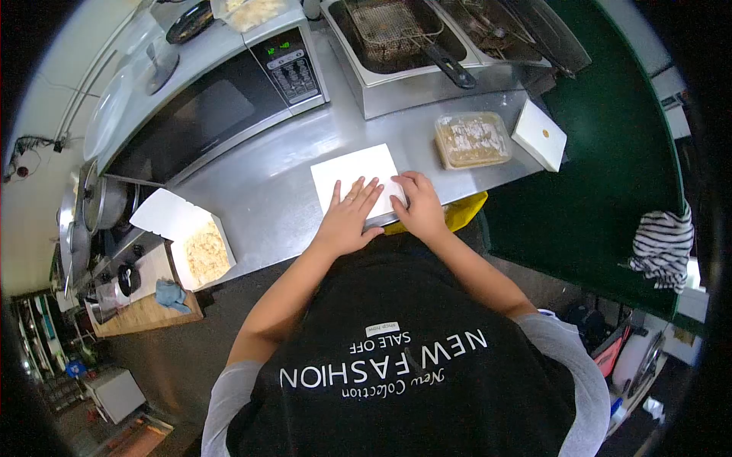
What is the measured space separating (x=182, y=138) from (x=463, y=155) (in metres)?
0.69

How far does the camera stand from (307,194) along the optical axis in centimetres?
52.4

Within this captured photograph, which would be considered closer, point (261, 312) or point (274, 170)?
point (261, 312)

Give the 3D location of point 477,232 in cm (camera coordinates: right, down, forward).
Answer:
(74.3, -1.9, 133.8)

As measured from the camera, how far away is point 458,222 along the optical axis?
78.3 cm

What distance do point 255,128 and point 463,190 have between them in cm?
52.2

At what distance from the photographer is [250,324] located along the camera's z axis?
335 mm

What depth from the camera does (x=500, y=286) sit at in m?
0.33

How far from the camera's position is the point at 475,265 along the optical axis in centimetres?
36.5

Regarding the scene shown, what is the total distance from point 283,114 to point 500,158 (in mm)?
513

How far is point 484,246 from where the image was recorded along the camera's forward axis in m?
1.28

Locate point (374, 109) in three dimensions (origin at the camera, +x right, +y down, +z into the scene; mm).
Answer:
(40, -309, 516)

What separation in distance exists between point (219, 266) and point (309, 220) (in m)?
0.26

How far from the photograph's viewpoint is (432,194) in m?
0.42

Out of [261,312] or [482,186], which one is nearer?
[261,312]

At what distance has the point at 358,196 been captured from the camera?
0.46 meters

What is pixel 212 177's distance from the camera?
1.703ft

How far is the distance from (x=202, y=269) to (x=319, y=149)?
43.2 cm

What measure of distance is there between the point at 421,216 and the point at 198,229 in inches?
21.07

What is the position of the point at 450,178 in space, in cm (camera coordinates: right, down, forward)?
(21.8, -13.5, 51.8)
